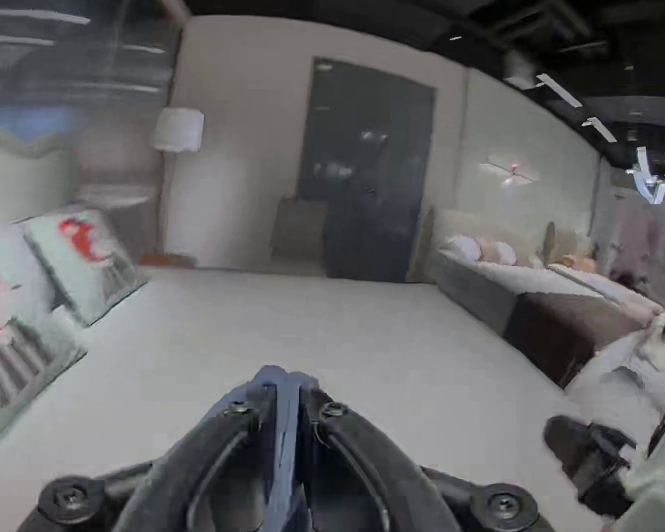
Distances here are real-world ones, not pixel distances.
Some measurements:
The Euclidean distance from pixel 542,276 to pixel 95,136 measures 13.3ft.
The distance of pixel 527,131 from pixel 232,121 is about 12.7ft.
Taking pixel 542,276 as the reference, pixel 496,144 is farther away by 1.7ft.
